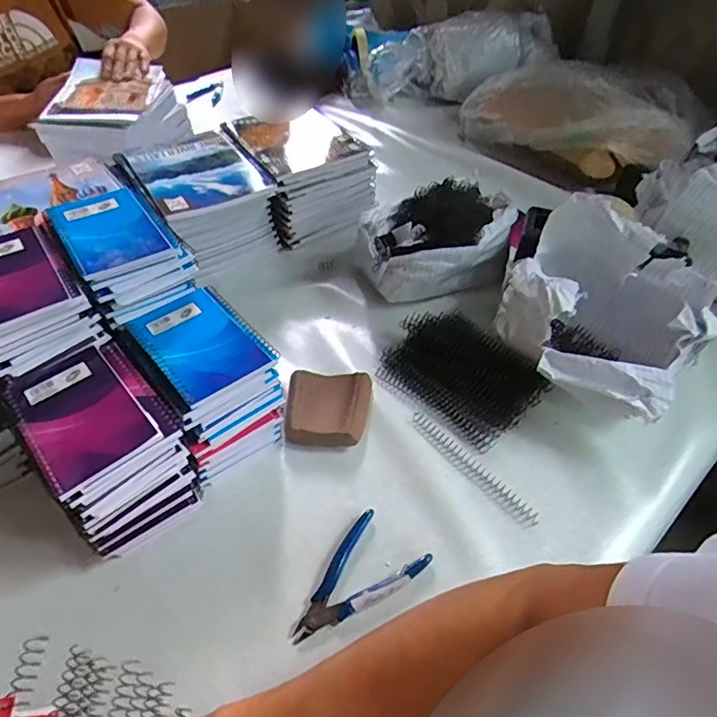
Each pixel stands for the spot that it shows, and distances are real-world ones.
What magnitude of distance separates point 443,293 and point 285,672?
1.526 feet

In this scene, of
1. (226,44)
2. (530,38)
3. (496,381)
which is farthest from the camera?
(226,44)

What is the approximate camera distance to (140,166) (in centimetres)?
69.1

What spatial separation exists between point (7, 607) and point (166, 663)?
0.473 ft

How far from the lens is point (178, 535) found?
0.45 metres

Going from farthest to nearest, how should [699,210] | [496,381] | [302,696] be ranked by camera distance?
[699,210] → [496,381] → [302,696]

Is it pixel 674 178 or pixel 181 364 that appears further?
pixel 674 178

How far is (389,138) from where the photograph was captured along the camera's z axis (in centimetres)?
102.7

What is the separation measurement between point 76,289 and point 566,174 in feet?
2.71

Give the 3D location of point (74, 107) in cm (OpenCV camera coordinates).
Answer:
(-46.7, -41.2, 82.8)

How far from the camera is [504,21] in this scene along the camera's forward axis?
1.05m

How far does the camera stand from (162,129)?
0.84 meters

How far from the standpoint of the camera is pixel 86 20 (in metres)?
1.10

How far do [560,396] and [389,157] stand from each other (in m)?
0.71

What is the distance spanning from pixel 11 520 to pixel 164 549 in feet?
0.51

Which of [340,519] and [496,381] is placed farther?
[496,381]

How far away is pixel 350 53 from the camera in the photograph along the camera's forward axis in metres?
1.15

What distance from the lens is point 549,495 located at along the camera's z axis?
484 mm

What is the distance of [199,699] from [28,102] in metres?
1.19

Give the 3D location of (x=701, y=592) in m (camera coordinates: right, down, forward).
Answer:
(0.167, 0.114, 0.245)

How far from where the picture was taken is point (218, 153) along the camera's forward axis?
71.9 centimetres

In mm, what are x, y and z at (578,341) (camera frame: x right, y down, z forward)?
(271, -20, 620)
